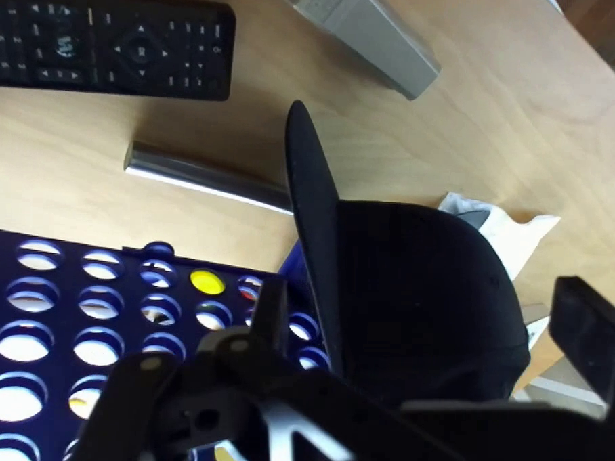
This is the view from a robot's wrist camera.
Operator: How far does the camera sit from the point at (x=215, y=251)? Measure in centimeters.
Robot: about 41.7 cm
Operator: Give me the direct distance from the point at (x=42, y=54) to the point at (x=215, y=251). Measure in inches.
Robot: about 7.8 in
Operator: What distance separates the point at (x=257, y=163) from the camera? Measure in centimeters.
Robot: about 37.0 cm
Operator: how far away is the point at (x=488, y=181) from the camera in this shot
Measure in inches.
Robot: about 17.5 in
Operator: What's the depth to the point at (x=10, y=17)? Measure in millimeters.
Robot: about 249 mm
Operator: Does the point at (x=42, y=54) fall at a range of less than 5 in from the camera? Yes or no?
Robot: no
